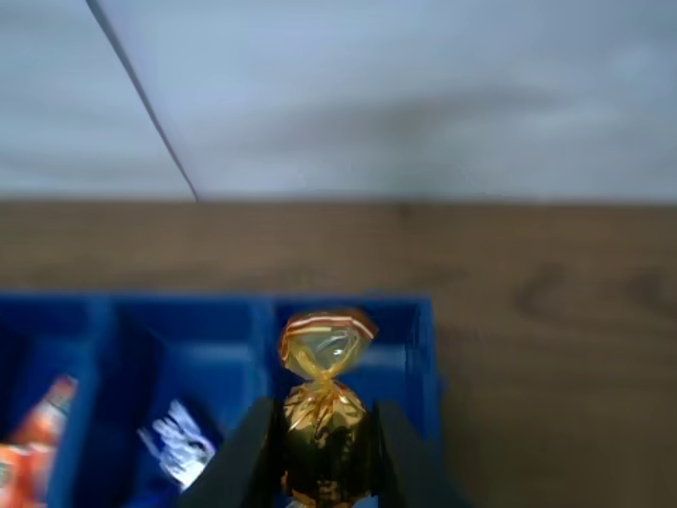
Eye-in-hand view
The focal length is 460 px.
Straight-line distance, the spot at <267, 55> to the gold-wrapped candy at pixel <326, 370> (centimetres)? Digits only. 21.9
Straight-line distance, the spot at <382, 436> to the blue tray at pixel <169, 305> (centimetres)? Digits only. 23.4
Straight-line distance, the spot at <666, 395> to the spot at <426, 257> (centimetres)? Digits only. 19.4
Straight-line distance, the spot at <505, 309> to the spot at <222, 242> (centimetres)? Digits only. 23.6
